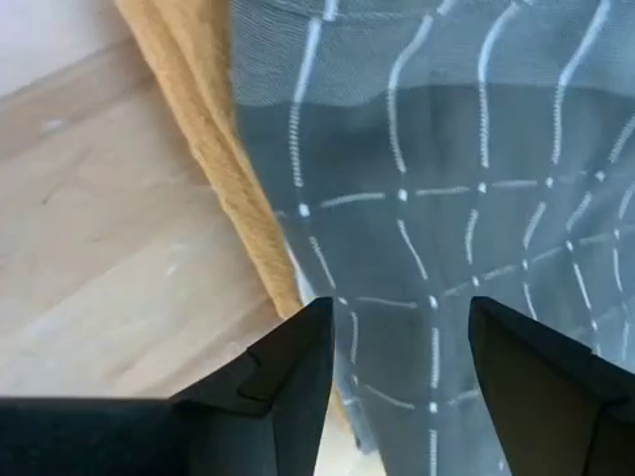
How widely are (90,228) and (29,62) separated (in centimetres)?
5.1

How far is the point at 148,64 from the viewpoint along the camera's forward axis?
0.146 meters

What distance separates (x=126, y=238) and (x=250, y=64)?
0.074 metres

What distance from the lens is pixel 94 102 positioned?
141mm

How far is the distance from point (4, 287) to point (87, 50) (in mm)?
78

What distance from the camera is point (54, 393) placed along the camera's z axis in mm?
153

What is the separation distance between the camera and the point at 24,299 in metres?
0.142

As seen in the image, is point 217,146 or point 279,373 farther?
point 217,146

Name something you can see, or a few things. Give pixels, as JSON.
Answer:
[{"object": "grey towel", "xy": [479, 198]}]

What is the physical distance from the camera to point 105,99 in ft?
0.466

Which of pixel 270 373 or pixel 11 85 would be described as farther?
pixel 11 85

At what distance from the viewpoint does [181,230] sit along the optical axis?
16.4 cm

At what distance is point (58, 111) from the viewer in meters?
0.136

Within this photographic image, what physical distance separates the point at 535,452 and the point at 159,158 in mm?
141

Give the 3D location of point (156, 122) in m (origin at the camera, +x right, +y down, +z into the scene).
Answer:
(-0.055, -0.040, 0.151)

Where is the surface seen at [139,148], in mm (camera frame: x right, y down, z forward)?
(-60, -30, 150)

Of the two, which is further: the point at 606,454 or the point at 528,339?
the point at 528,339

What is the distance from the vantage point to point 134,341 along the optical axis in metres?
0.163
